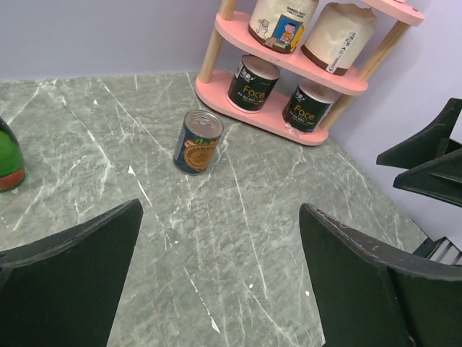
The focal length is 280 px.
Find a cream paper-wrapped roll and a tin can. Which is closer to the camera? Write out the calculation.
Cream paper-wrapped roll: at (343, 28), depth: about 57.6 cm
Tin can: at (201, 131), depth: about 49.4 cm
Comparison: 49.4 < 57.6
Closer: tin can
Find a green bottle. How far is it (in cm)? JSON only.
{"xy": [11, 162], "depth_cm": 39.2}
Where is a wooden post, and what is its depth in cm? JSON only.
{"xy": [400, 28], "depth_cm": 58.1}
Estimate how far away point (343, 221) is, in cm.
63.7
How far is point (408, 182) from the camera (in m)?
0.303
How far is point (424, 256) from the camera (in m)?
0.671
